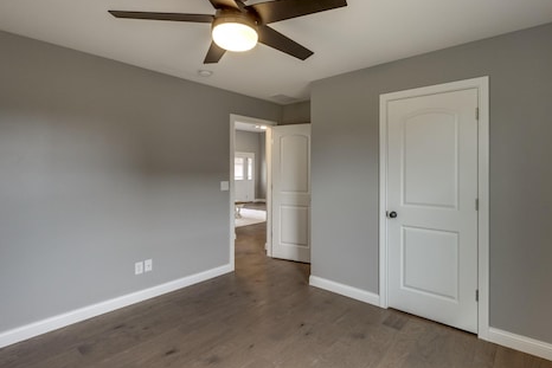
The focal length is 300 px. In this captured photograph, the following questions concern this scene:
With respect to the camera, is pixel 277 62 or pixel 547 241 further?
pixel 277 62

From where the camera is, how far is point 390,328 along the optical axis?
8.44 feet

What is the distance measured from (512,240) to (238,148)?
348 inches

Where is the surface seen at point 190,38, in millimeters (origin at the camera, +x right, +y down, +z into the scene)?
(-687, -1188, 2400)

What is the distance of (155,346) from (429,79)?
10.4ft

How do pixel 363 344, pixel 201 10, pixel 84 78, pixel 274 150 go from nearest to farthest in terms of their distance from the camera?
pixel 201 10
pixel 363 344
pixel 84 78
pixel 274 150

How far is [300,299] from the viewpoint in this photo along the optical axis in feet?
10.4

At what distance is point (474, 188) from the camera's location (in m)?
2.34

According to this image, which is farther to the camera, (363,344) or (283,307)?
(283,307)

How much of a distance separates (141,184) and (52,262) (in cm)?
97

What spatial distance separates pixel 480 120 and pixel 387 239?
134 centimetres

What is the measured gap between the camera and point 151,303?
3.17m

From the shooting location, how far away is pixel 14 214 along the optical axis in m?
2.49

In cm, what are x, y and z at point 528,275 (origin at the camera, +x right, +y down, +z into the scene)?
(187, 67, 211)

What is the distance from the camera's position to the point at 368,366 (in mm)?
2089

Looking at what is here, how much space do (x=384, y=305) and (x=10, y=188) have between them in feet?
11.1

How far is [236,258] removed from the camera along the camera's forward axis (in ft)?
15.4

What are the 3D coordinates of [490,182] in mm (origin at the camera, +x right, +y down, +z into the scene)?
(1705, -12, 2244)

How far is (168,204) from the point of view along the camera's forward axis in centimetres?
343

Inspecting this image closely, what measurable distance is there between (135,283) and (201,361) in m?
1.37

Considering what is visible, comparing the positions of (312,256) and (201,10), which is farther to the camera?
(312,256)

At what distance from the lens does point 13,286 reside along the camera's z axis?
8.22 ft

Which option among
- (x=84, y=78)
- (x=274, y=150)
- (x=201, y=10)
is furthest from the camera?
(x=274, y=150)
